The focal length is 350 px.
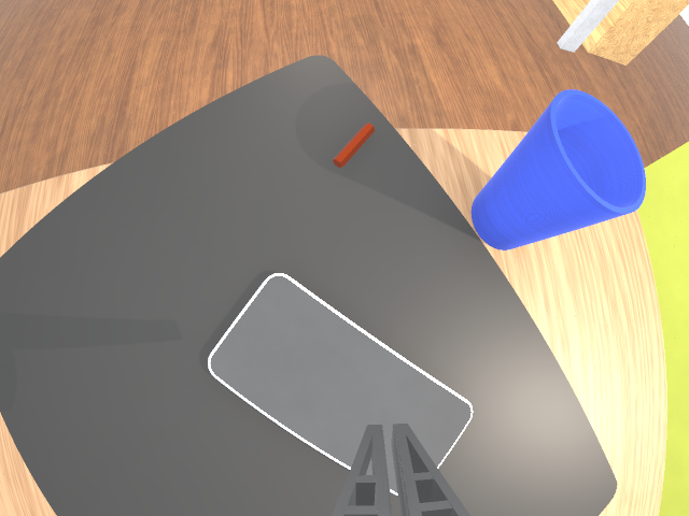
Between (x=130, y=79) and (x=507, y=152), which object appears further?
(x=130, y=79)

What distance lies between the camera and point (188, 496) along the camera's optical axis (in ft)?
0.569

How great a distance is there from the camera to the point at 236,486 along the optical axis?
0.589 feet

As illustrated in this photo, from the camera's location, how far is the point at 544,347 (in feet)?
0.728

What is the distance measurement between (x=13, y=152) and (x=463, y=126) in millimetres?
1594

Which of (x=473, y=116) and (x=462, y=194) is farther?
(x=473, y=116)

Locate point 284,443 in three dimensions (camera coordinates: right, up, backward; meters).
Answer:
(-0.036, -0.113, -0.190)

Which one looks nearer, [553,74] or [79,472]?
[79,472]

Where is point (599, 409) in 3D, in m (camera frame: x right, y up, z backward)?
(0.210, -0.124, -0.216)

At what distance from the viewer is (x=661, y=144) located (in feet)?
3.893

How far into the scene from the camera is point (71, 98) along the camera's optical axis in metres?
0.894

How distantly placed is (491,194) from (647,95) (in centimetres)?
210.5

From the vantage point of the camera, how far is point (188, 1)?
104.1 cm

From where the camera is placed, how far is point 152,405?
0.607ft

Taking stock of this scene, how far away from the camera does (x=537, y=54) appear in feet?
3.841

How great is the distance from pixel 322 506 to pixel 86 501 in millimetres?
174

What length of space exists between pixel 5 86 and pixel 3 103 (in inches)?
4.70

